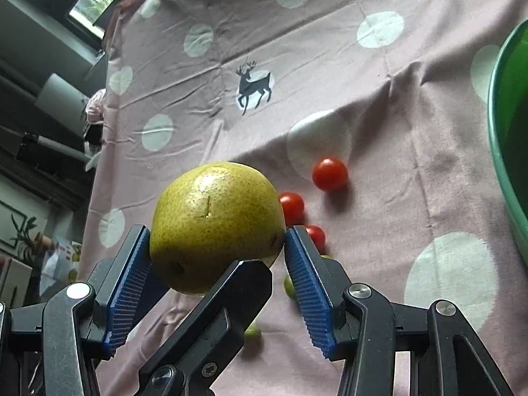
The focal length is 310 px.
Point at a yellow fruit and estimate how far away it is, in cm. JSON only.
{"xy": [219, 215], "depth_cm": 10.1}
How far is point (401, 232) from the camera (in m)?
0.189
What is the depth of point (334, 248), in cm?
23.0
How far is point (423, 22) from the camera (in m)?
0.267
